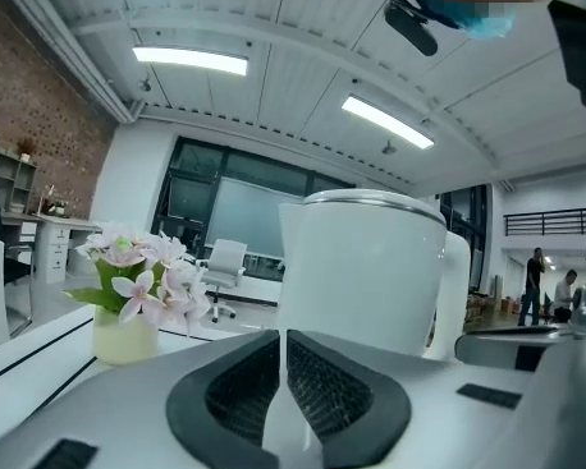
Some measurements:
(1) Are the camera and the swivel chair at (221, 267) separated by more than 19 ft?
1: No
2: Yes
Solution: 1
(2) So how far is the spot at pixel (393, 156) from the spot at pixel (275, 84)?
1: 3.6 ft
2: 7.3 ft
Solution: 2
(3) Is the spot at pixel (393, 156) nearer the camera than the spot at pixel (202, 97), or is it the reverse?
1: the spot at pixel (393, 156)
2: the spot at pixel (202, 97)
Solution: 2
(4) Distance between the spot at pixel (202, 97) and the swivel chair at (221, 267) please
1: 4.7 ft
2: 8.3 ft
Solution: 2
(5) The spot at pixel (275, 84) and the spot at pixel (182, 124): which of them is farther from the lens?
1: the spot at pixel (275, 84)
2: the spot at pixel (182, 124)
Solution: 2
